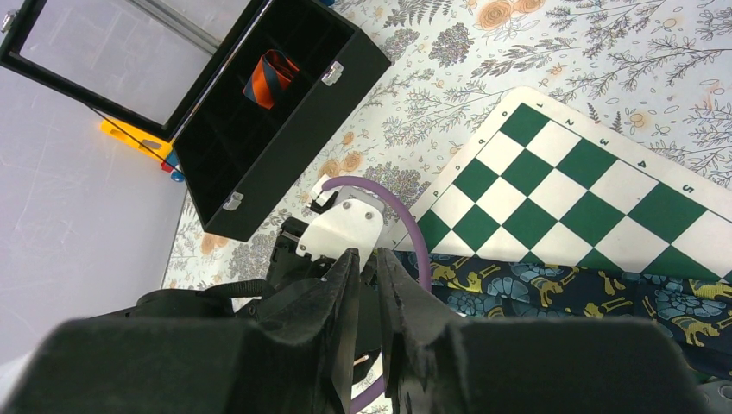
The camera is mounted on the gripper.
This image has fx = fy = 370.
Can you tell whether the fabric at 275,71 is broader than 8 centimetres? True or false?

False

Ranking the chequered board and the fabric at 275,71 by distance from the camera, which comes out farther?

The fabric

